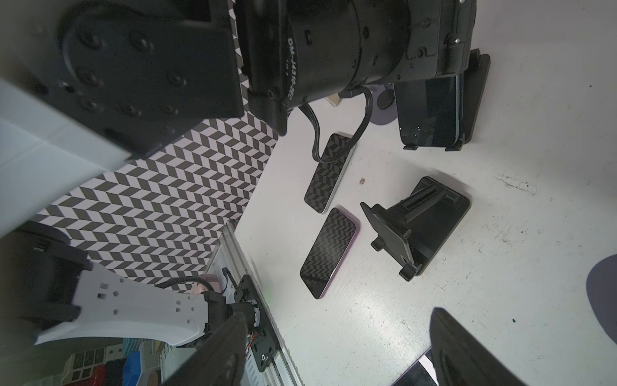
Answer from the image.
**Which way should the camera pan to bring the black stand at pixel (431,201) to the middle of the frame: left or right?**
Right

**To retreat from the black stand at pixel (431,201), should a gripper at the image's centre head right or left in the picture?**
Left

